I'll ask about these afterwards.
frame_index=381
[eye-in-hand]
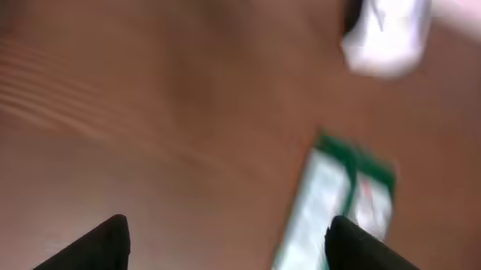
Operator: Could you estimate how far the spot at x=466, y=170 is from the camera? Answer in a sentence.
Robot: The camera is separated from the spot at x=466, y=170 by 50.4 cm.
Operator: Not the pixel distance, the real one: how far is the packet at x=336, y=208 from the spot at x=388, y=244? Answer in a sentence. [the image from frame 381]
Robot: From the packet at x=336, y=208 to the spot at x=388, y=244 it is 10.7 cm.
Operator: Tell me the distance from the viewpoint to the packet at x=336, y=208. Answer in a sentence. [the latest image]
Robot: The camera is separated from the packet at x=336, y=208 by 40.4 cm.
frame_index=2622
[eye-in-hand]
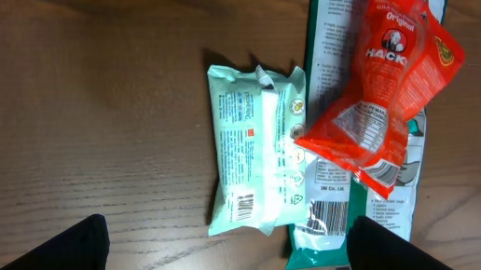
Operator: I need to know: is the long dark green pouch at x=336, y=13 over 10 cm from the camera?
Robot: yes
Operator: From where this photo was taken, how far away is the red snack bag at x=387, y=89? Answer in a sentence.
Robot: Relative to the camera, the red snack bag at x=387, y=89 sits at a depth of 21.8 cm.
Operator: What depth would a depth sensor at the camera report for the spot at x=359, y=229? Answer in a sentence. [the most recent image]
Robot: The spot at x=359, y=229 appears at a camera distance of 9.1 cm.
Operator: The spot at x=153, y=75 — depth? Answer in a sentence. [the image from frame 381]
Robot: In camera coordinates, the spot at x=153, y=75 has a depth of 36.5 cm.
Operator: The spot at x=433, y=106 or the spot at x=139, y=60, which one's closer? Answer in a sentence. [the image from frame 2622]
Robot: Of the two, the spot at x=139, y=60 and the spot at x=433, y=106, the one nearest the camera is the spot at x=139, y=60.
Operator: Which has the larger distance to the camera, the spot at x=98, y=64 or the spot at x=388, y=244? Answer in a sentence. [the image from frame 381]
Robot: Between the spot at x=98, y=64 and the spot at x=388, y=244, the one lying at greater depth is the spot at x=388, y=244.
